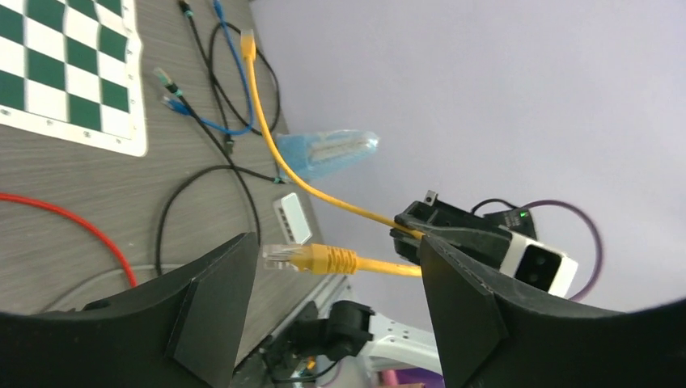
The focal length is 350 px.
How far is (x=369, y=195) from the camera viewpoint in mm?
876

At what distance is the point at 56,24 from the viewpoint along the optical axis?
39.3cm

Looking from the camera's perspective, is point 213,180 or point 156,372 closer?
point 156,372

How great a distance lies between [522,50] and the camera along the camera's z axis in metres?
0.72

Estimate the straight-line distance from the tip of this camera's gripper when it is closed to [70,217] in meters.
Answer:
0.34

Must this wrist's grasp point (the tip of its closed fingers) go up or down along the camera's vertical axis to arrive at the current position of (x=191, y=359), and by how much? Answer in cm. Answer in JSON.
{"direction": "down", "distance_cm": 2.2}

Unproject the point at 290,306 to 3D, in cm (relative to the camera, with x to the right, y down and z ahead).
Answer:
(-10.0, 21.5, 67.1)

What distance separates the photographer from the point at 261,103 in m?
0.78

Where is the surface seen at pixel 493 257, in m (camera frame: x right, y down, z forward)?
(0.144, 0.060, 0.334)

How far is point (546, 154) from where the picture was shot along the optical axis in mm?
743

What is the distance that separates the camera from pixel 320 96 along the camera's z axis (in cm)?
86.7

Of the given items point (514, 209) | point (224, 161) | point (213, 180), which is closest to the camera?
point (514, 209)

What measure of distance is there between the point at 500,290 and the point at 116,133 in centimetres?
47.9

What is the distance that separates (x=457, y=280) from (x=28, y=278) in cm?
38.2

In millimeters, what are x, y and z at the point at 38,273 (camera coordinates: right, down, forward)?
(-279, 72, 317)

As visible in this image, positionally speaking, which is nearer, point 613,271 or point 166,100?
point 166,100

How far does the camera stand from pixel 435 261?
12.1 cm

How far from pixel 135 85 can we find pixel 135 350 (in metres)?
0.51

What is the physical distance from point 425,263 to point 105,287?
1.231 feet

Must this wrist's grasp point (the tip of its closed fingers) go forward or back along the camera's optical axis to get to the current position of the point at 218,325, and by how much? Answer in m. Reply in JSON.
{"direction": "back", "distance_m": 0.047}

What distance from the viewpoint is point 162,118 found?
1.644 feet

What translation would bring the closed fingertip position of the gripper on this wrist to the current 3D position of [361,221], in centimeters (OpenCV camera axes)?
(5.0, 4.9, 74.7)

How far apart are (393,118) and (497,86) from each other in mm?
232

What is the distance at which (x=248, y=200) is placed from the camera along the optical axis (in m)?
0.64

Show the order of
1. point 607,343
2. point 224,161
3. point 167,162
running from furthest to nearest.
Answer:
1. point 224,161
2. point 167,162
3. point 607,343

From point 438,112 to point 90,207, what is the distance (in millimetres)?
676

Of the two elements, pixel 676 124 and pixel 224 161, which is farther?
pixel 676 124
